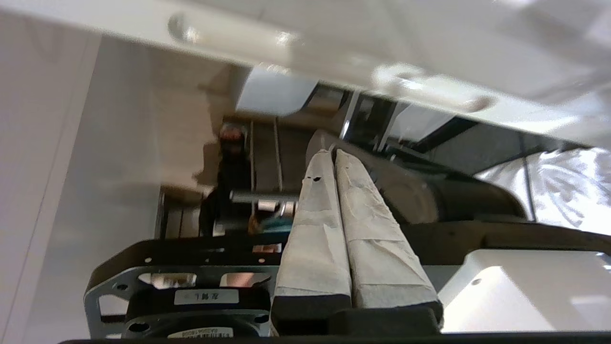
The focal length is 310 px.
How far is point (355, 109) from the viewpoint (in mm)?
687

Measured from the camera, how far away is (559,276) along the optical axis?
0.995 feet

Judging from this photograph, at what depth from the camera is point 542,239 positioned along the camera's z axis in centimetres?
33.7

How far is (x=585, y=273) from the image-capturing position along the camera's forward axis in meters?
0.316

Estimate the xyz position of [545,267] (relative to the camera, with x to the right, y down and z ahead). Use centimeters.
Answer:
(24.3, 9.2, 30.9)

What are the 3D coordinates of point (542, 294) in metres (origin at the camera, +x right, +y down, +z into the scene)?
(0.220, 0.108, 0.282)

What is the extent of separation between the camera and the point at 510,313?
0.938 feet

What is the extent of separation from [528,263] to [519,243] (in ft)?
0.077

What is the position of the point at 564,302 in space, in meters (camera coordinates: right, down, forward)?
(0.240, 0.115, 0.282)

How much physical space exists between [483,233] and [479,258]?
0.038 metres

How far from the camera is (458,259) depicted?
29.9 centimetres

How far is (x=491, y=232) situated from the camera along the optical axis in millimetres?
329

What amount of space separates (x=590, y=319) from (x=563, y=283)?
0.114 ft

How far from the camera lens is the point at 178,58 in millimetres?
927

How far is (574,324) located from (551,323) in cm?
2.3

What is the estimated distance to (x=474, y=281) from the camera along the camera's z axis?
0.303 m

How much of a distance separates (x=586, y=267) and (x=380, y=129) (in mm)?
480
